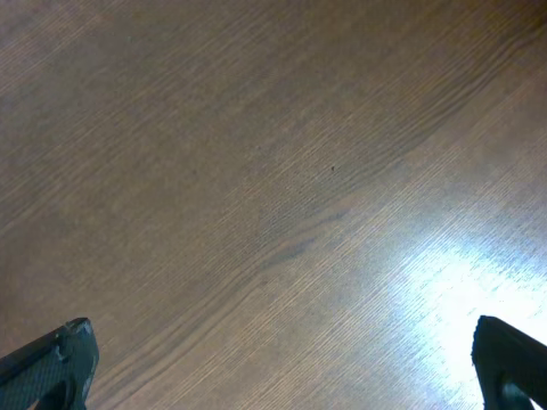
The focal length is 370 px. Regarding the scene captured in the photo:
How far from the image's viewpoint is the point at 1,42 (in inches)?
12.74

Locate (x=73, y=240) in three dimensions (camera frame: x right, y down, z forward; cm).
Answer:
(-17.2, 3.1, 31.6)

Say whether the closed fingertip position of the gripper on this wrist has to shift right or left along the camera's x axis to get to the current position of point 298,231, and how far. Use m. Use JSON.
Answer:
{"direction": "right", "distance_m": 0.022}

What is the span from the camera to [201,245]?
1.075ft

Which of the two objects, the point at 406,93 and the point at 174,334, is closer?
the point at 174,334

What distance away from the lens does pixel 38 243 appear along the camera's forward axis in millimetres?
313

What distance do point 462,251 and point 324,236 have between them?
137mm

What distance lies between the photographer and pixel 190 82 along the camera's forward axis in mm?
339

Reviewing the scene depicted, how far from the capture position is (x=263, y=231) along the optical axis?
0.335 m

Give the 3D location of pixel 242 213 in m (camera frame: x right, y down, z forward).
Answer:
(-0.028, 0.008, 0.334)

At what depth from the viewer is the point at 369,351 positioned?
1.107ft

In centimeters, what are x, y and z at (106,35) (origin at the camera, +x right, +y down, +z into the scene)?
(-15.2, -15.4, 33.4)

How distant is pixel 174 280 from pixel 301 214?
0.127 metres

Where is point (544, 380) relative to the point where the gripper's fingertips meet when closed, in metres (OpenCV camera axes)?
(0.051, -0.001, -0.025)

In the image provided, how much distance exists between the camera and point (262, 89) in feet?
1.134

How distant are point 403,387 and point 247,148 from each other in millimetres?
263

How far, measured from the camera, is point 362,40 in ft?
1.184

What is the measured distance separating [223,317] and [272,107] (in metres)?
0.195

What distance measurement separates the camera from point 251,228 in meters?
0.334

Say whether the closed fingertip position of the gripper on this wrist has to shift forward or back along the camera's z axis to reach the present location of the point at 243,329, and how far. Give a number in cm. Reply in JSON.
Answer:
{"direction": "forward", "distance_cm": 23.1}

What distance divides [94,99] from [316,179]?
212mm

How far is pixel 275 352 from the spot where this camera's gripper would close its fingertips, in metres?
0.252

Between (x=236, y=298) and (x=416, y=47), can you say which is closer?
(x=236, y=298)

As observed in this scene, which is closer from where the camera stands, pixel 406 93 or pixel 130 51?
pixel 130 51

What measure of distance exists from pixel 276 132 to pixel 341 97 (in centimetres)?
7.3
